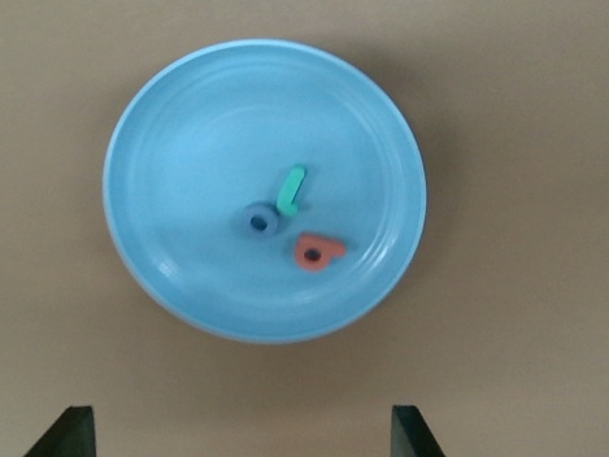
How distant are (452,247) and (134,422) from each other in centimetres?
29.1

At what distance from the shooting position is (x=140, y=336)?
377 mm

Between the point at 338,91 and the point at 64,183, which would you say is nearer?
the point at 338,91

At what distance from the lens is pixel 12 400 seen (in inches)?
15.91

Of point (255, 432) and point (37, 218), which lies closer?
point (37, 218)

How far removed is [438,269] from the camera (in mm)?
351

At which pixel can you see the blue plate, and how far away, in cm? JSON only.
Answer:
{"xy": [183, 117], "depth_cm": 30.2}

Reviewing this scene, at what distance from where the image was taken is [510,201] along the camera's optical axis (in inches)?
13.03

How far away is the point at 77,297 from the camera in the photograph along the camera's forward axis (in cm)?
36.3

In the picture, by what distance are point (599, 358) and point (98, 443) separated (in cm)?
40.5

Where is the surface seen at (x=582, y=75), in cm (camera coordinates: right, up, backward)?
(16.1, 8.9, -30.0)

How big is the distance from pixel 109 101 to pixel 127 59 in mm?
30

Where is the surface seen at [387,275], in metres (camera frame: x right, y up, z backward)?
(0.053, -0.030, -0.328)

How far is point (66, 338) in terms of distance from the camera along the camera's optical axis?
1.240 feet

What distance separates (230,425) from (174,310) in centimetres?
13.1

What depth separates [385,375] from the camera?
388mm

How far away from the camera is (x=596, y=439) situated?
40.9 centimetres

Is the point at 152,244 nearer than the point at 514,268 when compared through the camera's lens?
Yes
